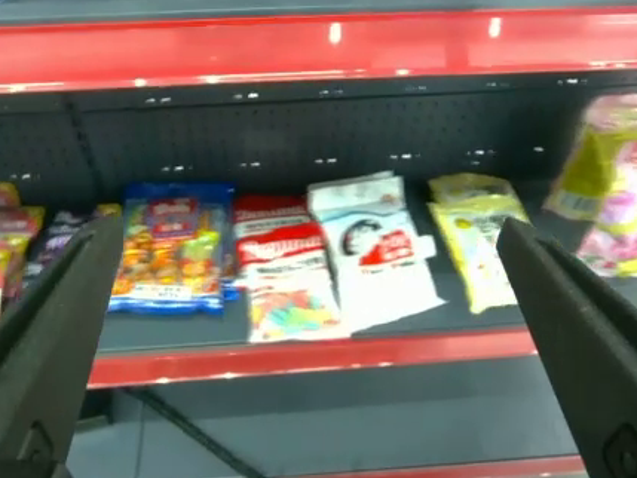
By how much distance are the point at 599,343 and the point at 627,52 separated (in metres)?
0.33

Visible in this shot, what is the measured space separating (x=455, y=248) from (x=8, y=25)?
58.4 cm

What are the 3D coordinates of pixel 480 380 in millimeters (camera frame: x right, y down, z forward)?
(329, 293, 1022)

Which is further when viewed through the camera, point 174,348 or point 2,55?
point 174,348

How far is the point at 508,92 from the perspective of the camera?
2.390ft

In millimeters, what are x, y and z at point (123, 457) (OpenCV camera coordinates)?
(-354, 398, 842)

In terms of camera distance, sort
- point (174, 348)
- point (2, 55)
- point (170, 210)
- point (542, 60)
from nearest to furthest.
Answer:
point (2, 55) < point (542, 60) < point (174, 348) < point (170, 210)

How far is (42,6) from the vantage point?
29.7 cm

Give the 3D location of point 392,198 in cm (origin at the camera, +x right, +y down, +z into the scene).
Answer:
(10.6, -5.8, 72.6)

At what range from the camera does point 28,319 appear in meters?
0.09

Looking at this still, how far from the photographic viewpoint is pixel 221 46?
308 millimetres

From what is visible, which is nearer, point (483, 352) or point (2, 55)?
point (2, 55)

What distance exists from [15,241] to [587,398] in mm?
741

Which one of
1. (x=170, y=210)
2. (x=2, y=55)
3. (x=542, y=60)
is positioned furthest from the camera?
(x=170, y=210)

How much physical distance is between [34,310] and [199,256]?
56.6cm

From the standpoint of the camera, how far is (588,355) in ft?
0.31

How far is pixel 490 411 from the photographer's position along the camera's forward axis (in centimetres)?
98.1

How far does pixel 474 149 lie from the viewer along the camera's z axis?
0.79m

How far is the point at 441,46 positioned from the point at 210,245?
42.3 cm

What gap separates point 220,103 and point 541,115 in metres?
0.48

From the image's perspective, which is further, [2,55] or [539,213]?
[539,213]

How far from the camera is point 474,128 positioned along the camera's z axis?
0.77 meters

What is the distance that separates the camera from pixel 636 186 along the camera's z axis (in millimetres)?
633
